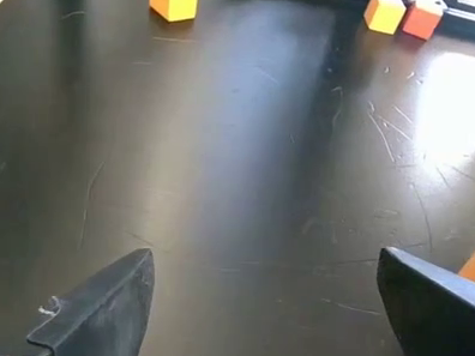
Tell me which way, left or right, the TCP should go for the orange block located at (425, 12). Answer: Right
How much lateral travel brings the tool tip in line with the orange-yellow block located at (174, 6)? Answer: 0.066 m left
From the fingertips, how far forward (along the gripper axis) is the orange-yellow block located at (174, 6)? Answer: ~0.285 m
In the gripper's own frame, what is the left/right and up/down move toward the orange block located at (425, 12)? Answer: 0.193 m right, 0.103 m up
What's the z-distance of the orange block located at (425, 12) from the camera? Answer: ~0.425 m
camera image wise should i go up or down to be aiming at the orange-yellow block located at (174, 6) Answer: Up
